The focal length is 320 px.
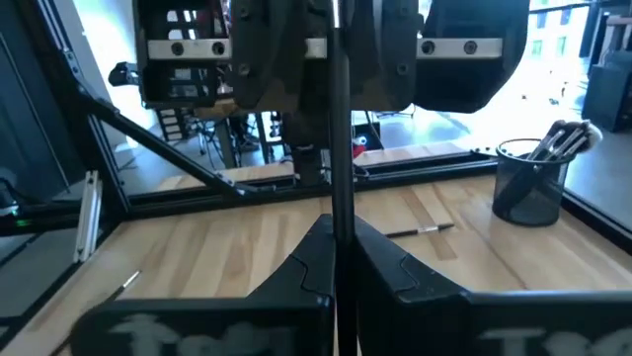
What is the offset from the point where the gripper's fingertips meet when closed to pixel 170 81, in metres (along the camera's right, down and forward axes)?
(-0.080, -0.064, 0.047)

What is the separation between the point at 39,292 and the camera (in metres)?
0.449

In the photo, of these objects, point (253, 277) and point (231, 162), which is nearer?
point (253, 277)

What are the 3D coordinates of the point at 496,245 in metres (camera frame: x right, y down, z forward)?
(0.236, 0.090, 0.414)

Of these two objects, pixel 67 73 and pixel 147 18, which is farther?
pixel 67 73

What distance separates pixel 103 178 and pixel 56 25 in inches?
9.65

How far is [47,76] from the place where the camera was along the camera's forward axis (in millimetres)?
486

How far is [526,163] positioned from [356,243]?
43.3 cm

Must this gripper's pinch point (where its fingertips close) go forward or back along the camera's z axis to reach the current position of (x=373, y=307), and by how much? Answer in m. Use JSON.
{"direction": "back", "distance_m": 0.037}

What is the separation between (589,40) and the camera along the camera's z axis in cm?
328.5

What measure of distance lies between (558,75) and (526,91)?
378 millimetres

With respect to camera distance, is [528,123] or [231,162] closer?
[231,162]

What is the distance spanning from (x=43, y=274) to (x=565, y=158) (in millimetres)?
753

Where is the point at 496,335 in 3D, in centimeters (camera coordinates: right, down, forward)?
(2.0, 1.8, 3.5)

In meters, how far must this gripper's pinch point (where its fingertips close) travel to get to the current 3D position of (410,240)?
0.367

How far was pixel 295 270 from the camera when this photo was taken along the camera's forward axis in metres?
0.068

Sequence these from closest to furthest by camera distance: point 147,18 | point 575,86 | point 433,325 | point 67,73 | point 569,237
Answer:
point 433,325
point 147,18
point 569,237
point 67,73
point 575,86

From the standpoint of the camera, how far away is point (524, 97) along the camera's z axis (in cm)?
359.4

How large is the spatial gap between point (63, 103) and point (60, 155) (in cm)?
308.2

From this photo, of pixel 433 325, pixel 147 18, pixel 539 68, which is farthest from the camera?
pixel 539 68

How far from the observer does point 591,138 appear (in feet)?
1.266

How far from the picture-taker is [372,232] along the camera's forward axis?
0.089m

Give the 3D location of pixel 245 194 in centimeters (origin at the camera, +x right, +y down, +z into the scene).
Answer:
(-12.5, 3.4, 59.1)

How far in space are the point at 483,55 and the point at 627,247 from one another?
39.1cm

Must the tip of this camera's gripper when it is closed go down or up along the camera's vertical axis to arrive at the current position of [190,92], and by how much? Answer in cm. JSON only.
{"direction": "up", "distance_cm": 6.0}

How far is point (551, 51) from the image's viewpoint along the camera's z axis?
3.625m

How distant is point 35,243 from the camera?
58.3 cm
